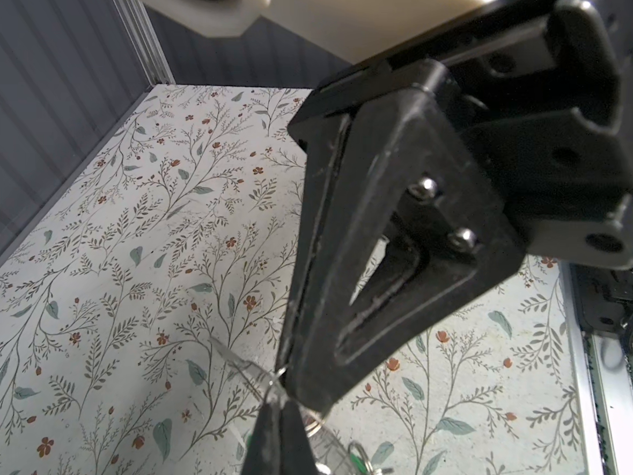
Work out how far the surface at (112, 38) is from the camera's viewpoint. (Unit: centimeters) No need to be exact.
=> 65 centimeters
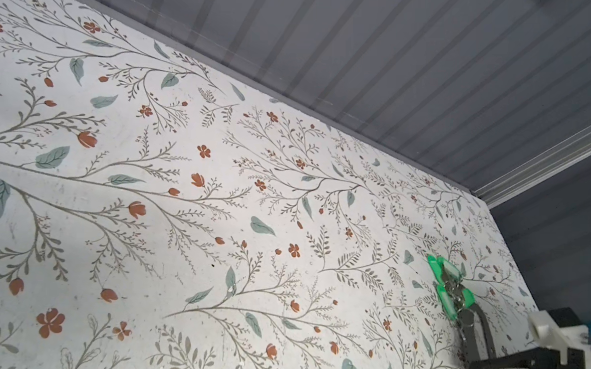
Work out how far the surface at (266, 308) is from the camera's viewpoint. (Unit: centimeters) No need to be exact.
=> 31 centimeters
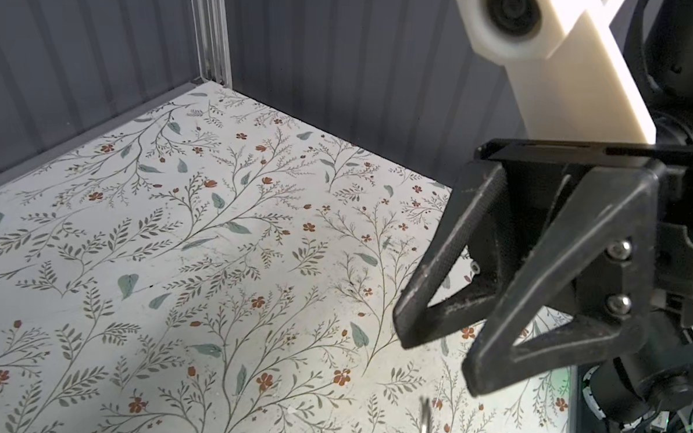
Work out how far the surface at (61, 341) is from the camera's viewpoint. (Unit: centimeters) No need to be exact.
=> 41 centimeters
